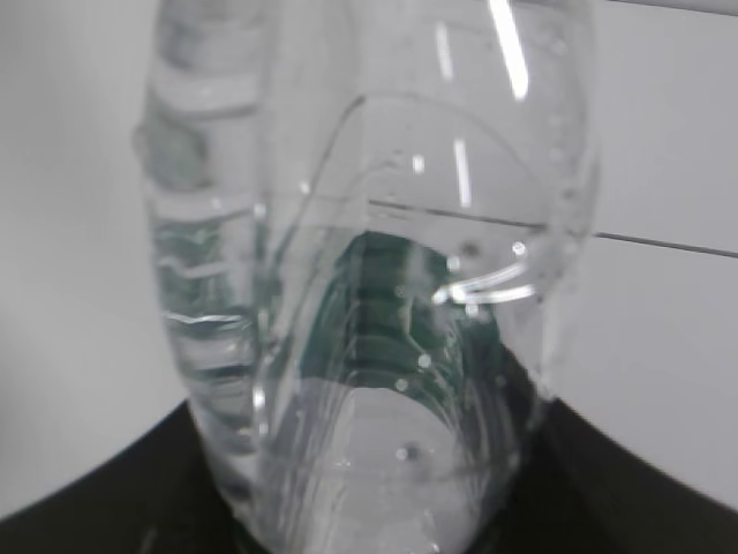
What's the as-the-crow-flies distance from pixel (580,464) to pixel (81,36)? Report lengths in cm.
=> 26 cm
What's the camera's distance to pixel (81,36)? Report lengths in cm.
=> 25 cm
Okay, pixel (63,456) versus pixel (574,480): which one's closer to the camera?
=> pixel (574,480)
Could you work out the distance between pixel (574,510) and pixel (30,311)? Report lengths in cm.
=> 24 cm
If you measured from the camera, would pixel (102,233) or pixel (574,510) be closer?
=> pixel (574,510)
Depth to pixel (30,311), please. Report lengths in cm.
=> 24 cm
Find the real distance, not the image one, between pixel (63,456) and pixel (574,480). Report lengths in cm.
=> 28 cm
